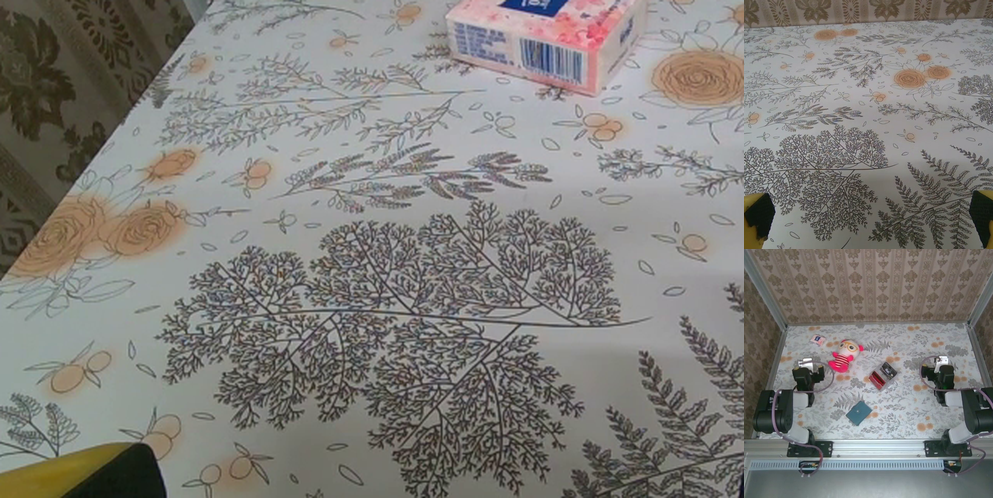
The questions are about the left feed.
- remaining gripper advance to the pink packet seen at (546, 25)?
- 7.7 inches
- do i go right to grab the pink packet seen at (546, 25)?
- yes
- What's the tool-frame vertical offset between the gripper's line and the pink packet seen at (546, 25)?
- up 1.8 inches
